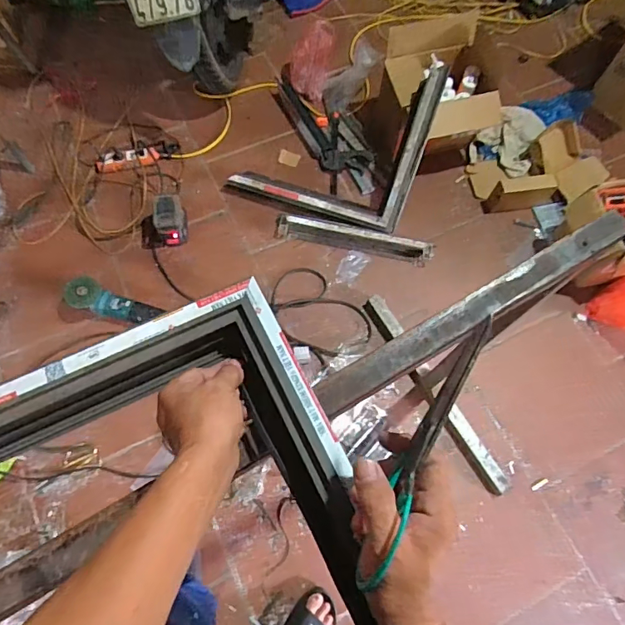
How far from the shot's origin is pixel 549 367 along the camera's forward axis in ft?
4.539

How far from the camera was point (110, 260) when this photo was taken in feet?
4.844

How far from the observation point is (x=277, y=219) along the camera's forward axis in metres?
1.523

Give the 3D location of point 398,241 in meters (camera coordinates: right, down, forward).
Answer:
(0.267, -0.220, 1.475)

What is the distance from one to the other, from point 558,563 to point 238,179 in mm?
1428

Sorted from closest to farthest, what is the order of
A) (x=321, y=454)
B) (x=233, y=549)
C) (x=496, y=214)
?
(x=321, y=454) < (x=233, y=549) < (x=496, y=214)

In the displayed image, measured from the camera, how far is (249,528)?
1.211 meters

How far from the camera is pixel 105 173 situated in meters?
1.568

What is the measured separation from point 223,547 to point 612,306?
4.138ft

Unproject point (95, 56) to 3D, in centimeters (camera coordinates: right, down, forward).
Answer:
(-84.8, -100.5, 186.5)

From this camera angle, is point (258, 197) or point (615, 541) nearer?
point (615, 541)

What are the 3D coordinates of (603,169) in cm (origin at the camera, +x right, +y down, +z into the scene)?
(100.3, -49.1, 164.0)

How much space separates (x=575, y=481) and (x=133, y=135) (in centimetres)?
175.2

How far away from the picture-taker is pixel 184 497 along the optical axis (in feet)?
1.159

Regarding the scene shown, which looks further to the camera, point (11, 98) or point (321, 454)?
point (11, 98)

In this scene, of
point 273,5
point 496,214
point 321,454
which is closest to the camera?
point 321,454

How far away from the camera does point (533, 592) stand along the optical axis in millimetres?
1194

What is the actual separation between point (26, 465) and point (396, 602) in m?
1.231

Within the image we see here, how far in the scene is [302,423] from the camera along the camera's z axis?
44.5cm

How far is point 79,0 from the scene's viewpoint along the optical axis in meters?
1.900

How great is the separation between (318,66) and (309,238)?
65.2cm

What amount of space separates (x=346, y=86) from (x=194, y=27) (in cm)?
58.5

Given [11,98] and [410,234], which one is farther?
[11,98]
